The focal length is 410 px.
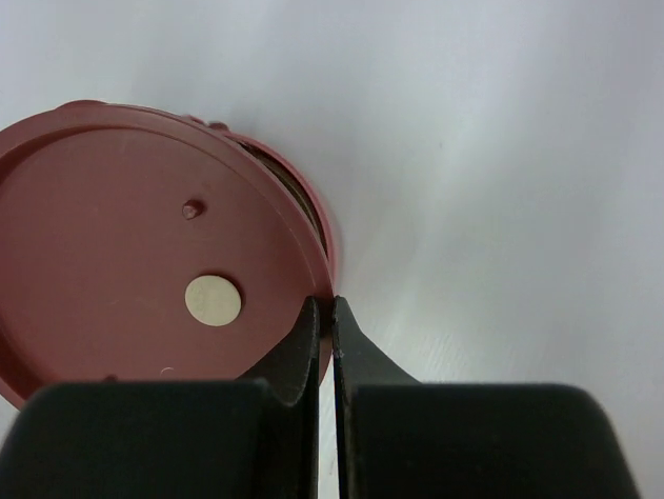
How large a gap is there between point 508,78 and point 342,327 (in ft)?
0.75

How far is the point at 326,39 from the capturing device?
10.72 inches

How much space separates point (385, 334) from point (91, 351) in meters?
0.17

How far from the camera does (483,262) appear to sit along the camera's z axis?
268 millimetres

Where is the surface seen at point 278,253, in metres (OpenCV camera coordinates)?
(-0.019, 0.001, 0.148)

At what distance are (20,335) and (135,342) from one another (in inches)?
1.84

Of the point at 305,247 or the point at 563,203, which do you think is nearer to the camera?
the point at 305,247

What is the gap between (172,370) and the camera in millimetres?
166

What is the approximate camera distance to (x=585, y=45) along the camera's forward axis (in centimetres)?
25.7

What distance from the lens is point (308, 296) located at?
5.79 inches

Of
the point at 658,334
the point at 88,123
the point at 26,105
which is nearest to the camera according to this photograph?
the point at 88,123

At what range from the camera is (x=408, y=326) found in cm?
27.4

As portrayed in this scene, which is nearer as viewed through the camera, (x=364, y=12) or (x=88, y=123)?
(x=88, y=123)

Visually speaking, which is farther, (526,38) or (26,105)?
(26,105)

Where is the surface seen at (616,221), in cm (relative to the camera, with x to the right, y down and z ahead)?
(18.1, -1.8, 25.9)

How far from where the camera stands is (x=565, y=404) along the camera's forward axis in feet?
0.11

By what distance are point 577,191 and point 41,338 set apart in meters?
0.30

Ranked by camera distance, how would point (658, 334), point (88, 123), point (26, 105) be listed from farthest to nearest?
point (26, 105) → point (658, 334) → point (88, 123)

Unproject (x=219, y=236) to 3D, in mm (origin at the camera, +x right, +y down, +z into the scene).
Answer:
(-40, -5, 147)

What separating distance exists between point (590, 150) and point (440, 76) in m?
0.11

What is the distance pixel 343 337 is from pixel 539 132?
225 millimetres

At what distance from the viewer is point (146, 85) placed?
0.28 meters

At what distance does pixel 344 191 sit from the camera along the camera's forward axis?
0.27 meters
